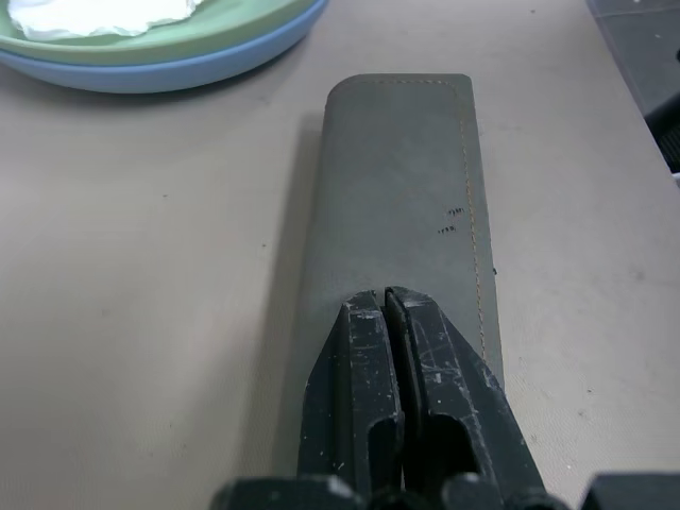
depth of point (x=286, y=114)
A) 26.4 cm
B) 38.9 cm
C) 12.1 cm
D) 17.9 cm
D
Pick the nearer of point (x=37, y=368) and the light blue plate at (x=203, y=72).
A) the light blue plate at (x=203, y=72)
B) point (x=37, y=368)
B
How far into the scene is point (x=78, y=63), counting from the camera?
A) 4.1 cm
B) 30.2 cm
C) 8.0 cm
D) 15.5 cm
D
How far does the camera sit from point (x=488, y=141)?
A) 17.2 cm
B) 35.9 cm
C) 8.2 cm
A
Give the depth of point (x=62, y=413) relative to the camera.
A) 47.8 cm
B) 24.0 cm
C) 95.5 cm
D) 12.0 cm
D
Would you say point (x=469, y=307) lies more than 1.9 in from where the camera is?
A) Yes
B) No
A
